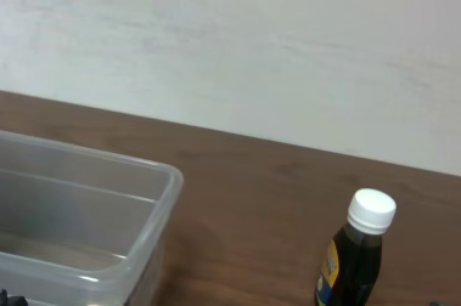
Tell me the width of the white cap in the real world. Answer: About 1.1 inches
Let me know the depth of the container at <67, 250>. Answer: About 13.9 inches
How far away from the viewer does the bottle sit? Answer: About 11.3 inches
